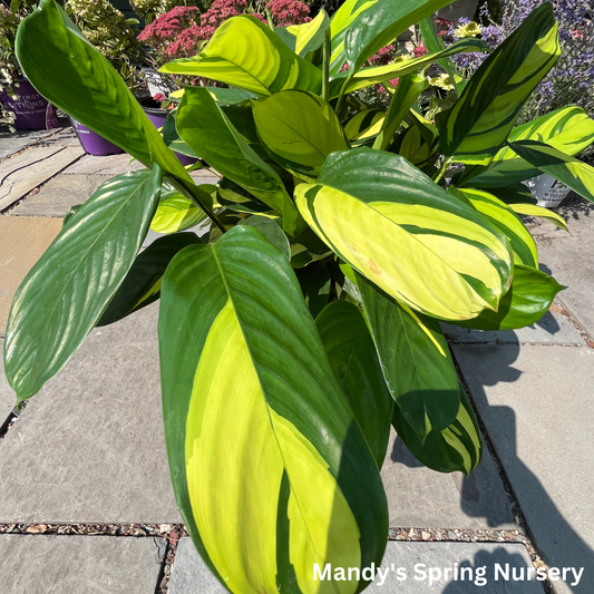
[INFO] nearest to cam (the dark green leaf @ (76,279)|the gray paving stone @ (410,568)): the dark green leaf
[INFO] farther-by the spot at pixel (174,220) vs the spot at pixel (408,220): 14.9 in
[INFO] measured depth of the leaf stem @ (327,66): 25.9 in
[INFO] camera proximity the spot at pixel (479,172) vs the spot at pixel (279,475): the spot at pixel (279,475)
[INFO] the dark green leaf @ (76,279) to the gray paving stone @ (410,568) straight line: 29.5 in
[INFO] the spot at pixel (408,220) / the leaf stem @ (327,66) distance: 10.6 in
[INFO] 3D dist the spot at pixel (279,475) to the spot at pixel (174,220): 23.8 in
